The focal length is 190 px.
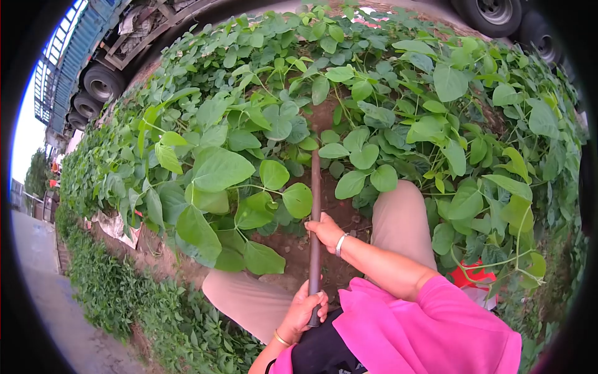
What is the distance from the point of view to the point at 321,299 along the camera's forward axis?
0.33 meters

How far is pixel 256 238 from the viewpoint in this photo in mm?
871

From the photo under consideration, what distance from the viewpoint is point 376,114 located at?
408 mm

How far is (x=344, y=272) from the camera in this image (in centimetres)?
75.1

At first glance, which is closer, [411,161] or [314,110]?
[411,161]

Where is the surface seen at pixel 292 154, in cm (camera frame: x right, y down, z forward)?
(-3.3, -10.7, 60.2)

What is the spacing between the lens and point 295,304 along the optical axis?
0.33 m

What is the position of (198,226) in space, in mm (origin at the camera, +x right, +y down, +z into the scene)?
(-163, 59, 263)

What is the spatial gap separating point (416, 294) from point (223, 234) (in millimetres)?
386

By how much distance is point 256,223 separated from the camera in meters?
0.34

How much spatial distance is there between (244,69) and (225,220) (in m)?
0.52

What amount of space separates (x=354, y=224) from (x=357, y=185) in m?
0.43

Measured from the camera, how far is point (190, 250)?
295 mm

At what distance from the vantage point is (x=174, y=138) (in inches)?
9.66

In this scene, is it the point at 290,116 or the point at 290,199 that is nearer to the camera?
the point at 290,199

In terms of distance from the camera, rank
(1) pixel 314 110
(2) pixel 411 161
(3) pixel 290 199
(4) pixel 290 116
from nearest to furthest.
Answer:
(3) pixel 290 199, (2) pixel 411 161, (4) pixel 290 116, (1) pixel 314 110

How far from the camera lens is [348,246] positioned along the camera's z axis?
367 millimetres

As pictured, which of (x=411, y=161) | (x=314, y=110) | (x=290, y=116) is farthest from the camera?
(x=314, y=110)

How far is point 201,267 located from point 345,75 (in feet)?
3.66

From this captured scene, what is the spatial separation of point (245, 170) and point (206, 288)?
0.33 metres

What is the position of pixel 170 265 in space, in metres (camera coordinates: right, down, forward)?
(-0.866, 0.504, 0.954)

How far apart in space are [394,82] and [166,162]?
0.76 meters
